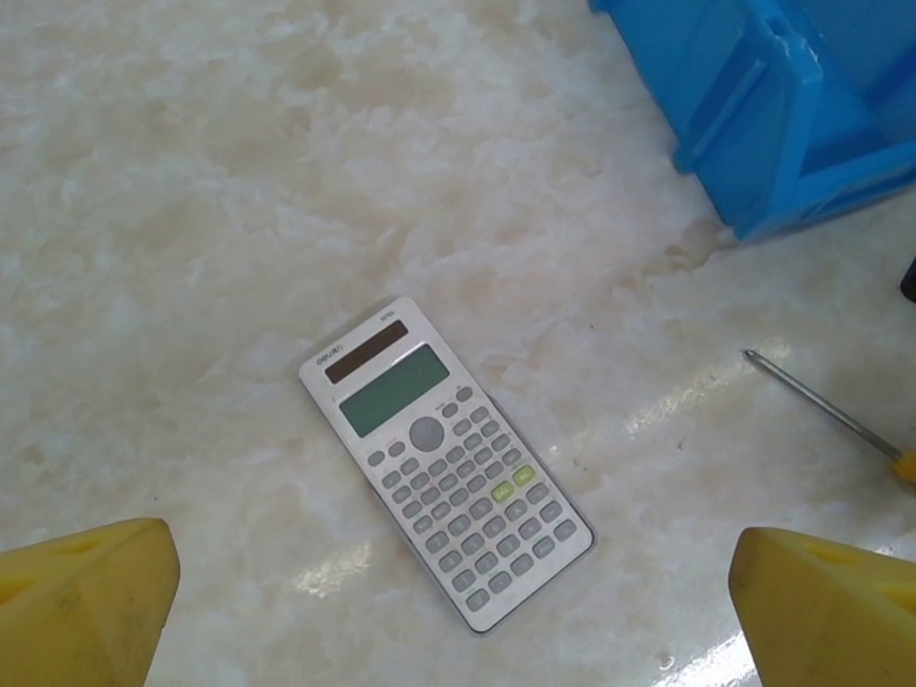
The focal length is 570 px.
### Does the width of the calculator exceed 5.4 inches?
nope

### What is the longest measurement of the calculator? Report lengths in inches.
6.6 inches

### I want to know how far the blue bin is from the camera. Report lengths in inches.
10.0 inches

